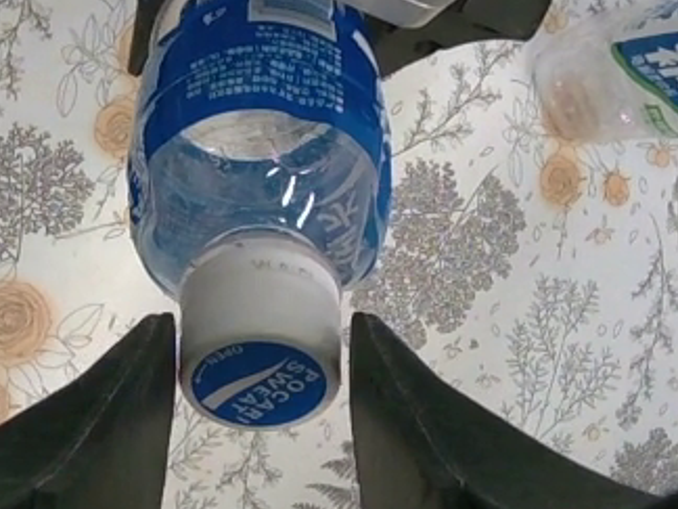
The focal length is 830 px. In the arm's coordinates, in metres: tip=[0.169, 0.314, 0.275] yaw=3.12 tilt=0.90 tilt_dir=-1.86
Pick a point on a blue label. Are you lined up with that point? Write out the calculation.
Blue label: at (260, 384)
Going straight down, the gripper lands at: (261, 332)
Gap right in the picture ≈ -0.002 m
Gap up in the picture ≈ -0.008 m
Picture right, in the arm's axes = (cos(yaw), sin(yaw)) = (cos(3.12), sin(3.12)) = (-1.000, 0.022)
Picture up, in the arm's axes = (-sin(yaw), cos(yaw)) = (-0.022, -1.000)
Move = gap right × picture right + gap up × picture up = -0.002 × (-1.000, 0.022) + (-0.008) × (-0.022, -1.000) = (0.002, 0.008) m
Target = tip + move = (0.169, 0.314) + (0.002, 0.008) = (0.171, 0.322) m
Distance to move = √(0.002² + 0.008²) = 0.008 m
Lined up (within 0.02 m)? 0.008 < 0.02, so yes
